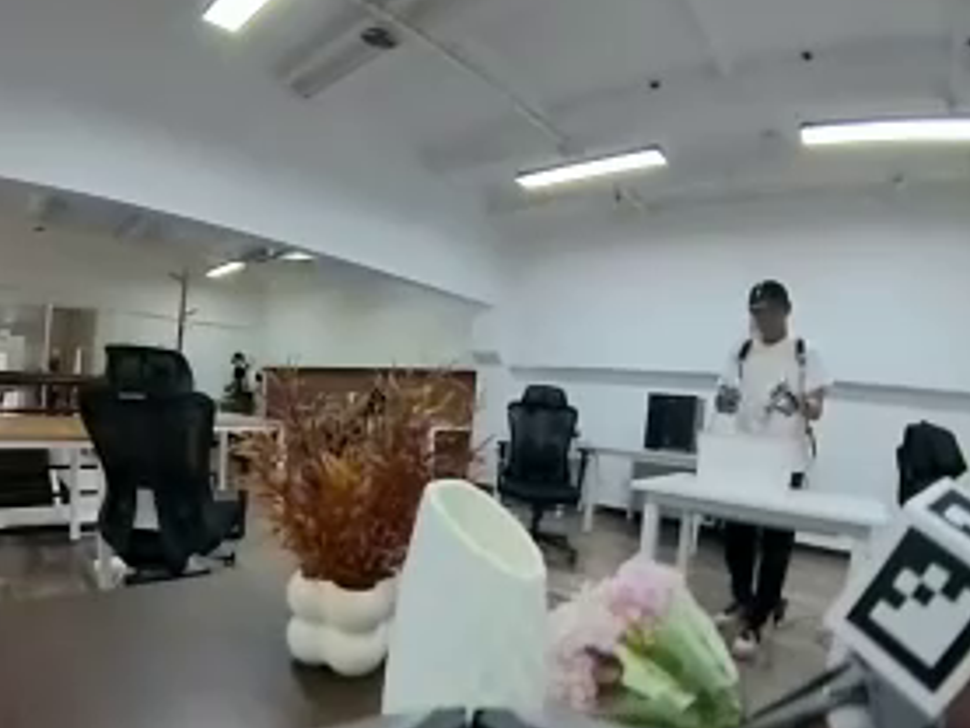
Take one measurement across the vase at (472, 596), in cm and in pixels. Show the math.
True span ≈ 6.1 cm
Edge pixels: (400, 596), (544, 596)
Apparent span = 544 - 400 = 144 px
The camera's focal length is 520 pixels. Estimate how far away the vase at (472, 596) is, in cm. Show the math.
Depth = focal length · true span / apparent span = 520 · 6.1 / 144 = 22.0 cm
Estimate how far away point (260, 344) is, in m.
5.75
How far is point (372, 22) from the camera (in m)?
2.70
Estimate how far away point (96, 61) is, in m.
2.46
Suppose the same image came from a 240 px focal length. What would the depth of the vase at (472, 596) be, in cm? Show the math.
Depth = focal length · true span / apparent span = 240 · 6.1 / 144 = 10.2 cm
